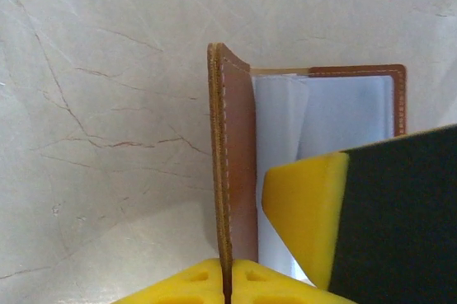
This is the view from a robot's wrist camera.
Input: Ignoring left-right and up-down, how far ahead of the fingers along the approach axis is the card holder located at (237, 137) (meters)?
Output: Looking down the gripper's axis, the fingertips are behind the card holder located at (237, 137) by 0.030 m.
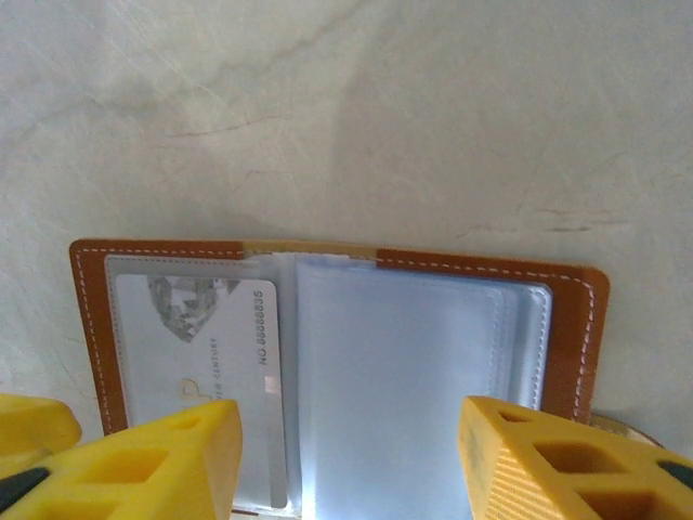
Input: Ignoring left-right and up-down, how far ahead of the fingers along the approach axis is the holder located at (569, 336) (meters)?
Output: Looking down the gripper's axis, the fingertips are behind the holder located at (569, 336) by 0.018 m.
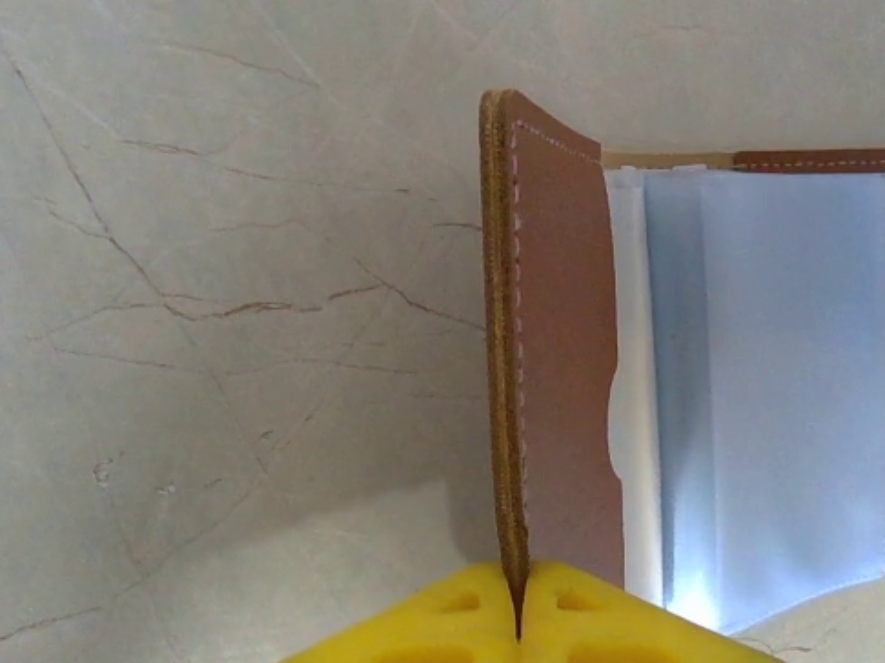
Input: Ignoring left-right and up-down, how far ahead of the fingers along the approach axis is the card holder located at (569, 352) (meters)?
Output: Looking down the gripper's axis, the fingertips are behind the card holder located at (569, 352) by 0.032 m.
